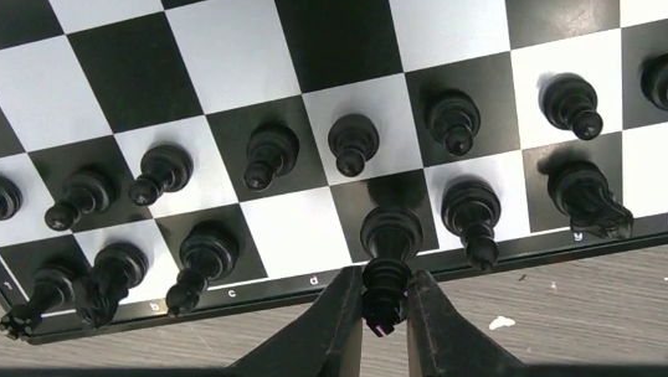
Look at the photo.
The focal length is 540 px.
As far as I can tell, point (9, 10) is 0.167m from the camera.
A straight line from point (364, 243) to point (450, 282) would be 0.068m long.
Between point (450, 282) and point (364, 243), the lens is nearest to point (364, 243).
The estimated depth of point (643, 310) from the camera is 0.206m.
The distance between the lens and point (173, 158) is 0.176m.
